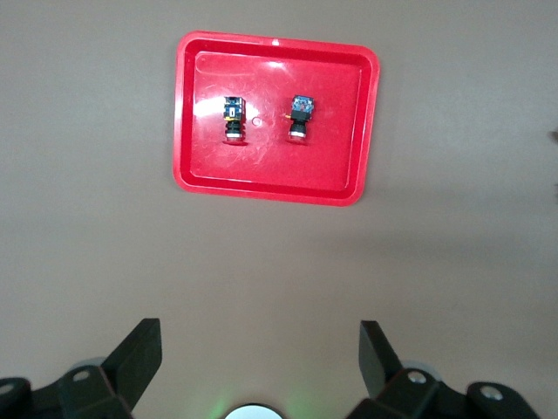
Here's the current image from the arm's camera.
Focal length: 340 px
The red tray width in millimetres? 332
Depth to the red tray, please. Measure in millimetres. 577
